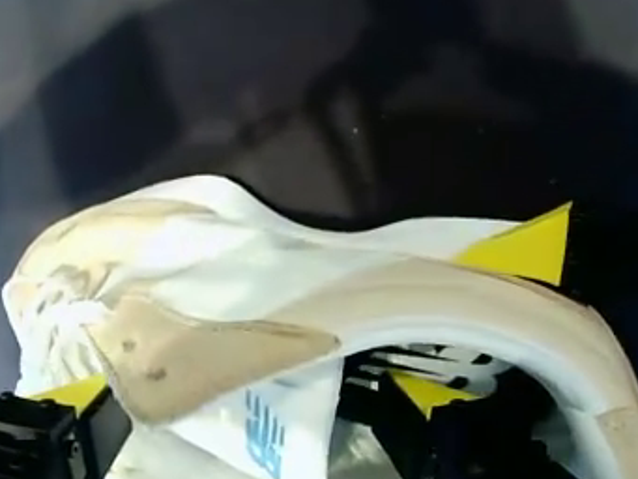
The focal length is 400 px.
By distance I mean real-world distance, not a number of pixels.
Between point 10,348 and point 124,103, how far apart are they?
29.8 cm

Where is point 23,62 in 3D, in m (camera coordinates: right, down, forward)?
(-0.217, -0.134, 0.213)

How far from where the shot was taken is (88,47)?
0.628 feet

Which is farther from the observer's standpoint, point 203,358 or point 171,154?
point 171,154

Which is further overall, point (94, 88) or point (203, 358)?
point (94, 88)

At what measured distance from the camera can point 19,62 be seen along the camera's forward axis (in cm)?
21.5

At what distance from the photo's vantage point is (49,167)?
22.2 centimetres

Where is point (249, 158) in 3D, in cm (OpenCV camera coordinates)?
(-3.1, -3.7, 17.5)

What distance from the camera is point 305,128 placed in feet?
0.539

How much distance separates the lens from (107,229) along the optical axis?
148 mm

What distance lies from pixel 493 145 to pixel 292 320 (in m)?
0.110

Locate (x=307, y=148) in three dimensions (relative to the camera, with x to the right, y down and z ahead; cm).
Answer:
(-0.4, -3.9, 16.6)

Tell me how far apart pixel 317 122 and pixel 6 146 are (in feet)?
0.846

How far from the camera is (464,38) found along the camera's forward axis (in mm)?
136

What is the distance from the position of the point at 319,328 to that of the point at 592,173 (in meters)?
0.130

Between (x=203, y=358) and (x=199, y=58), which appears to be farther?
(x=199, y=58)

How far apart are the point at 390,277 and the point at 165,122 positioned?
149 millimetres

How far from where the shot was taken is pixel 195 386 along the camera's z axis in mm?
73

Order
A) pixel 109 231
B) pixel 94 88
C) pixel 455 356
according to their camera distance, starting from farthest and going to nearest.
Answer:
pixel 94 88 → pixel 109 231 → pixel 455 356

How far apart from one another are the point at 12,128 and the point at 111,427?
274mm

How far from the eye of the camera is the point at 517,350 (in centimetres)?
8.0

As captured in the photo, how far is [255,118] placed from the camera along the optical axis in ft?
0.559

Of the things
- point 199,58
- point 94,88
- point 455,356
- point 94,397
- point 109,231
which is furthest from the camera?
point 94,88
